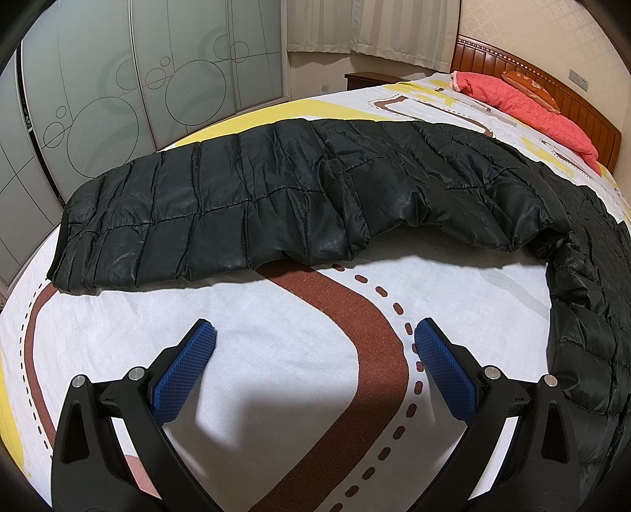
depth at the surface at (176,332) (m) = 0.098
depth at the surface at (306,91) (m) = 1.796
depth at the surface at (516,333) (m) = 0.097
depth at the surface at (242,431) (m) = 0.073
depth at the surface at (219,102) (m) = 1.414
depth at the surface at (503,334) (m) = 0.097
